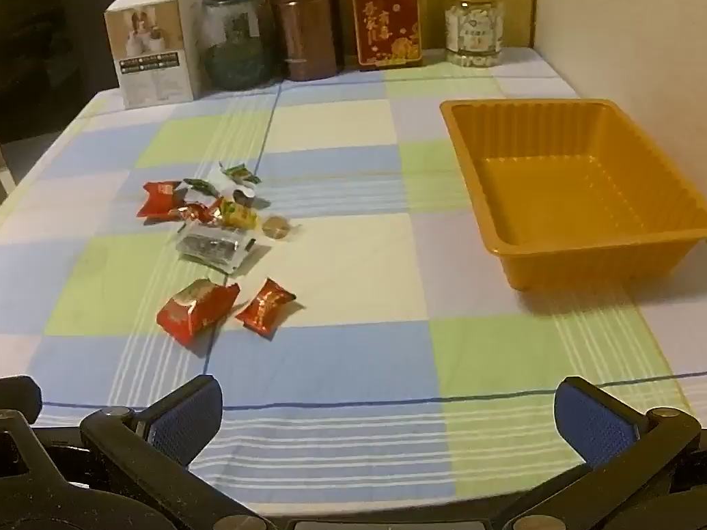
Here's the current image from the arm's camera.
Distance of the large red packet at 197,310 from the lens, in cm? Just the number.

38.4

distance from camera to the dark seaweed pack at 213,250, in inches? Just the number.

17.8

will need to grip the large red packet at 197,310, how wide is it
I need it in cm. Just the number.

3.8

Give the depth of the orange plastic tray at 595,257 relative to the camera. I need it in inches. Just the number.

14.6

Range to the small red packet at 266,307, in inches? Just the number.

15.6

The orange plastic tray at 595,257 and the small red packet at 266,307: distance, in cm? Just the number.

26.0

